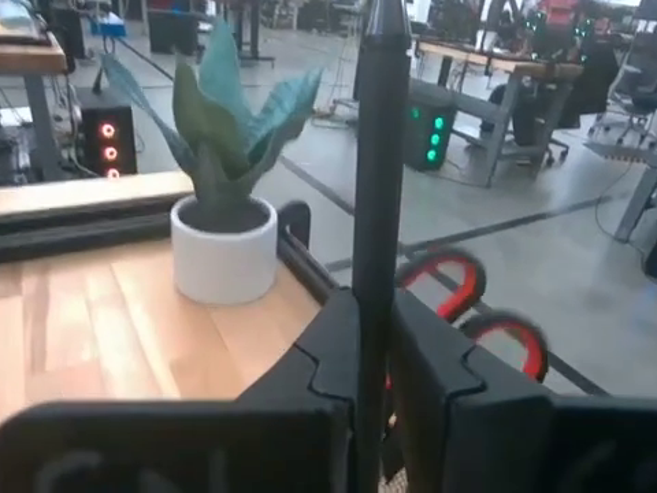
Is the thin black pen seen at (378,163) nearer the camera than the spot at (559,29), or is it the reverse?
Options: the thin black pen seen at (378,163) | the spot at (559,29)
the thin black pen seen at (378,163)

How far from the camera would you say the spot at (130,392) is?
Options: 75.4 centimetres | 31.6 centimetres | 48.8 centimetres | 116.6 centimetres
31.6 centimetres

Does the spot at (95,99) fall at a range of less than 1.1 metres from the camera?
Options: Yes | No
No

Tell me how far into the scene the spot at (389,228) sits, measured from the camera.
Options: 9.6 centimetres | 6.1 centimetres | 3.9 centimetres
9.6 centimetres

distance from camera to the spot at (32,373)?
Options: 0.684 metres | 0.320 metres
0.320 metres

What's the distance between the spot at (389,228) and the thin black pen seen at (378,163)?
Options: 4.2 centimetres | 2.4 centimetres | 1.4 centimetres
1.4 centimetres

